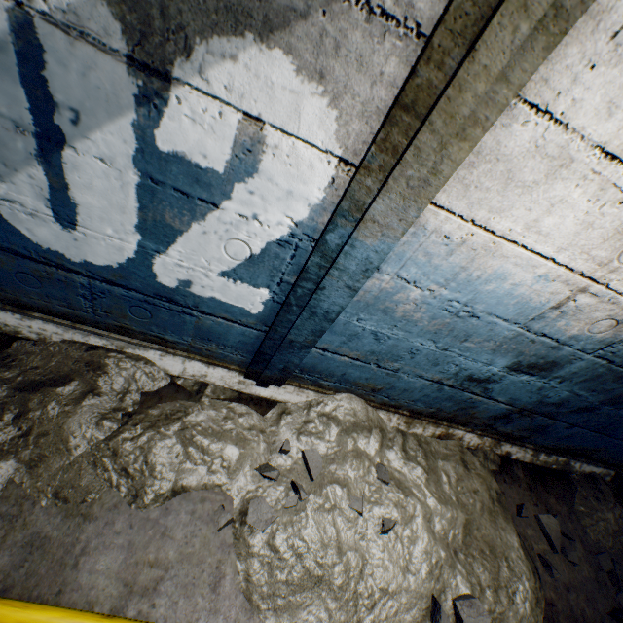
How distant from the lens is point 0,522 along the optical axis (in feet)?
4.35

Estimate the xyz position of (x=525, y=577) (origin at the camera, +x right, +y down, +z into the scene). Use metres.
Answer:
(1.37, 1.71, 2.00)

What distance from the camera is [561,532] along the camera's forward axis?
2412 mm

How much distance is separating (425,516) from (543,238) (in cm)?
173

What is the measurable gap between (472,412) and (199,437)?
6.07 feet

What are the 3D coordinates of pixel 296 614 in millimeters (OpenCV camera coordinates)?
(-73, 1457, 1497)

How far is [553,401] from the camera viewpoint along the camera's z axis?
6.65 feet

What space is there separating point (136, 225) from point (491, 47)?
1.22 m

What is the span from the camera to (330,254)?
1196 mm

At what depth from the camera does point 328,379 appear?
202 cm

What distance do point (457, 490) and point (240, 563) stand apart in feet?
5.02

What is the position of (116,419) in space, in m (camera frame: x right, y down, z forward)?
(-1.05, 0.58, 1.68)

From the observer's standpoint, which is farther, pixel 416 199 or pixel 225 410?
pixel 225 410

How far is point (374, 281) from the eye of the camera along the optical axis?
1.34m

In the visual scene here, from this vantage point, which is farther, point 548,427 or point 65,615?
point 548,427

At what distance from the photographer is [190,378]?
1958 millimetres

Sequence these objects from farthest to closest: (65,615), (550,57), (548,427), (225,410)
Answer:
(548,427) > (225,410) > (65,615) > (550,57)

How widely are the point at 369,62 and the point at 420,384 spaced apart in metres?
1.72

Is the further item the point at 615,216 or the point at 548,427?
the point at 548,427

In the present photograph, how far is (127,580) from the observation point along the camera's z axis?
137 centimetres

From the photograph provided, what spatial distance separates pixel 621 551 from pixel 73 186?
4.42m

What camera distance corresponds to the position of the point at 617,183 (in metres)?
0.95

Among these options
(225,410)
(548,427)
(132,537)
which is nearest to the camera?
(132,537)
